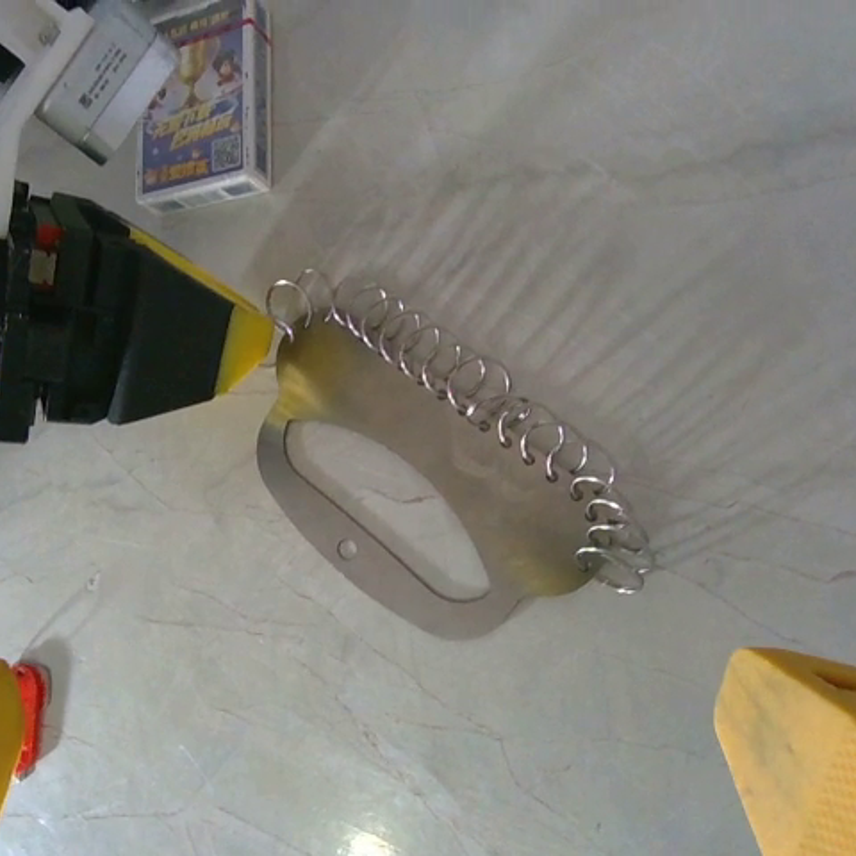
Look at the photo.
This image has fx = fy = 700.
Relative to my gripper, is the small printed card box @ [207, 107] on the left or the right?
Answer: Left
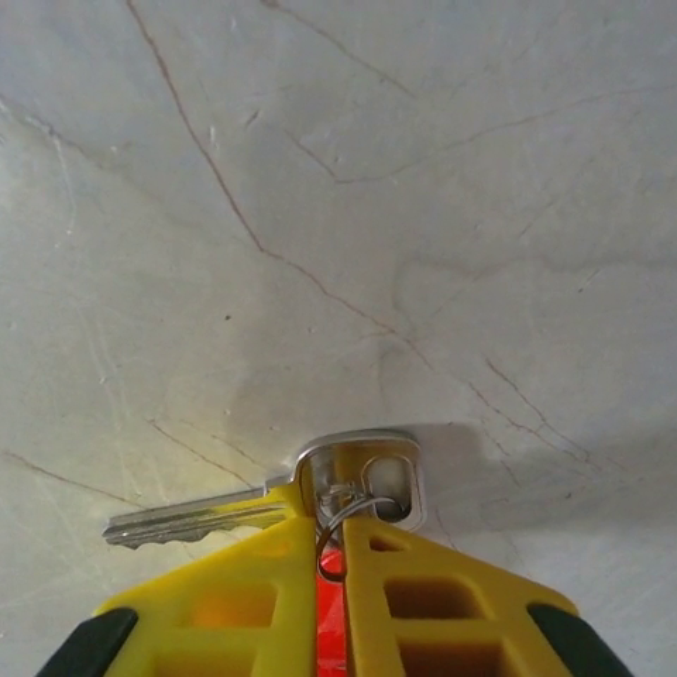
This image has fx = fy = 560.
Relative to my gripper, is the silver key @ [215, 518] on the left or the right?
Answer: Left
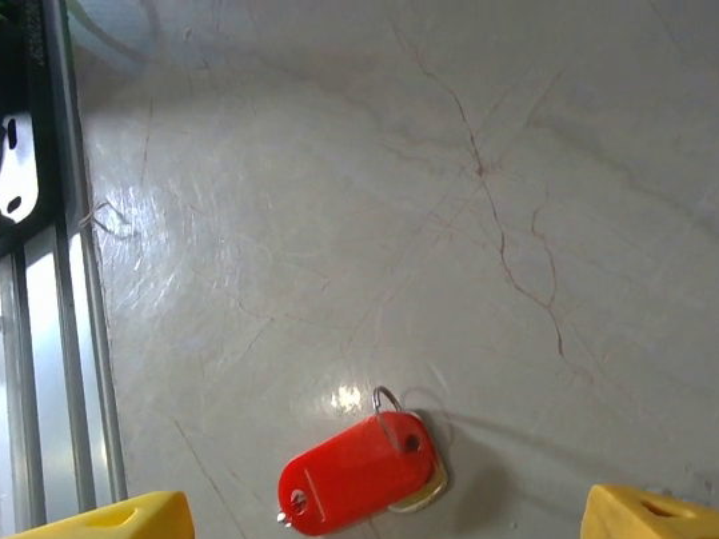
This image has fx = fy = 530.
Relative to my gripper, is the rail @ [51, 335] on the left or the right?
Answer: Left
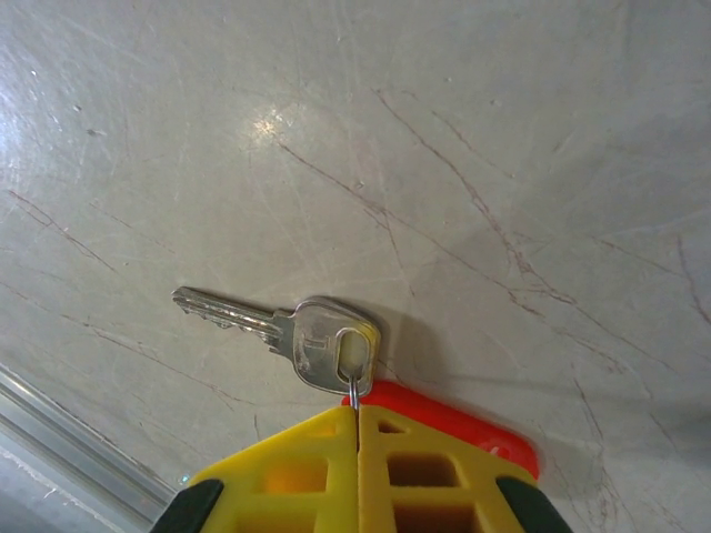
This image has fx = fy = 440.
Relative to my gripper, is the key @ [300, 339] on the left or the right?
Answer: Left
